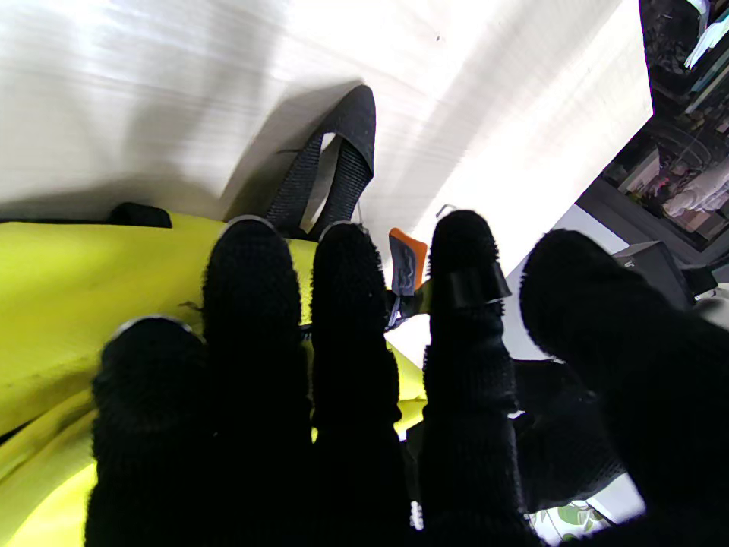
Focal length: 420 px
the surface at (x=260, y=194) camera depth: 16.1 centimeters
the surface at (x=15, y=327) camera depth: 9.2 centimeters
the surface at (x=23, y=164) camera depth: 9.8 centimeters
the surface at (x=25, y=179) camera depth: 10.0 centimeters
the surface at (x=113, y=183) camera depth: 11.7 centimeters
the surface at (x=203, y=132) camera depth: 12.5 centimeters
